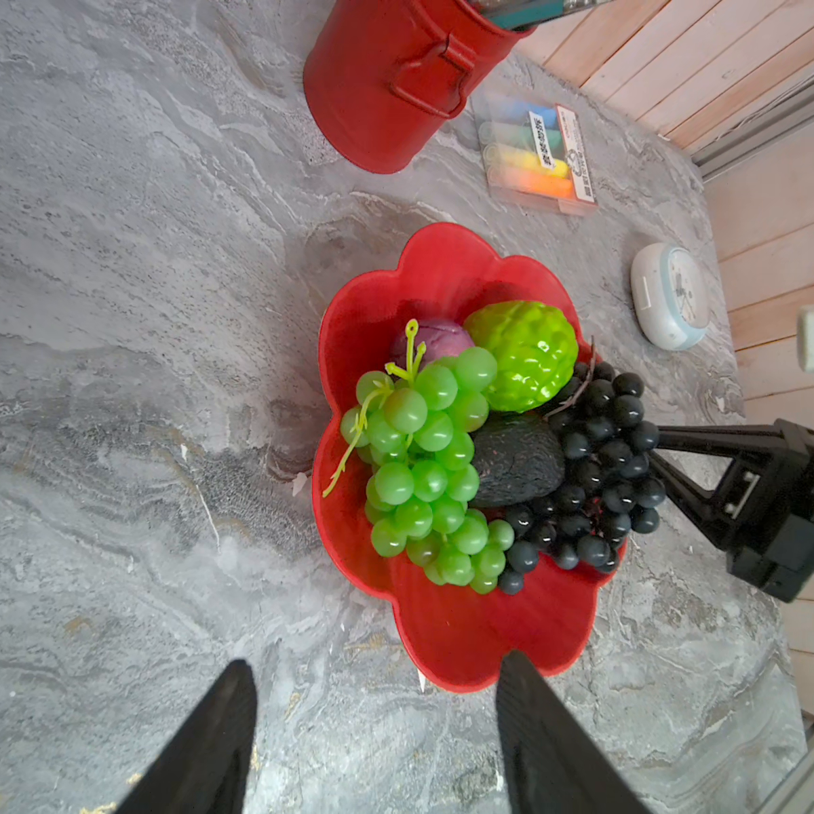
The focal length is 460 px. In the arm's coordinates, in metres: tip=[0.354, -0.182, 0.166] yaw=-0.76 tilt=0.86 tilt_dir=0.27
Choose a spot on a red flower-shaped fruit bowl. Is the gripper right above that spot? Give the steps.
Red flower-shaped fruit bowl: at (458, 629)
Spot straight below the gripper: (208, 602)
Offset right in the image ≈ 0.132 m
Offset up in the image ≈ -0.020 m
Image right, in the arm's axes = (cos(yaw), sin(yaw)) = (cos(-0.76), sin(-0.76)) = (0.725, -0.689)
Image up, in the arm's axes = (-sin(yaw), cos(yaw)) = (0.689, 0.725)
Move = offset right * image right + offset up * image up = 0.132 * (0.725, -0.689) + (-0.020) * (0.689, 0.725) = (0.082, -0.105) m
Target = tip + move = (0.354, -0.182) + (0.082, -0.105) = (0.436, -0.287) m
Distance to move = sqrt(0.082^2 + (-0.105)^2) = 0.133 m
Lined up (within 0.02 m)? 0.133 >= 0.02, so no
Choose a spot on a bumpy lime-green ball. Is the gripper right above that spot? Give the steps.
Bumpy lime-green ball: at (526, 332)
Spot straight below the gripper: (208, 602)
Offset right in the image ≈ 0.156 m
Offset up in the image ≈ 0.138 m
Image right, in the arm's axes = (cos(yaw), sin(yaw)) = (cos(-0.76), sin(-0.76)) = (0.725, -0.689)
Image up, in the arm's axes = (-sin(yaw), cos(yaw)) = (0.689, 0.725)
Move = offset right * image right + offset up * image up = 0.156 * (0.725, -0.689) + 0.138 * (0.689, 0.725) = (0.208, -0.007) m
Target = tip + move = (0.354, -0.182) + (0.208, -0.007) = (0.562, -0.189) m
Distance to move = sqrt(0.208^2 + (-0.007)^2) = 0.208 m
Lined up (within 0.02 m)? 0.208 >= 0.02, so no
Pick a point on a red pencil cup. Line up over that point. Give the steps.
Red pencil cup: at (399, 57)
Spot straight below the gripper: (208, 602)
Offset right in the image ≈ 0.058 m
Offset up in the image ≈ 0.258 m
Image right, in the arm's axes = (cos(yaw), sin(yaw)) = (cos(-0.76), sin(-0.76)) = (0.725, -0.689)
Image up, in the arm's axes = (-sin(yaw), cos(yaw)) = (0.689, 0.725)
Move = offset right * image right + offset up * image up = 0.058 * (0.725, -0.689) + 0.258 * (0.689, 0.725) = (0.220, 0.147) m
Target = tip + move = (0.354, -0.182) + (0.220, 0.147) = (0.574, -0.035) m
Distance to move = sqrt(0.220^2 + 0.147^2) = 0.265 m
Already lined up (within 0.02 m)? 0.265 >= 0.02, so no
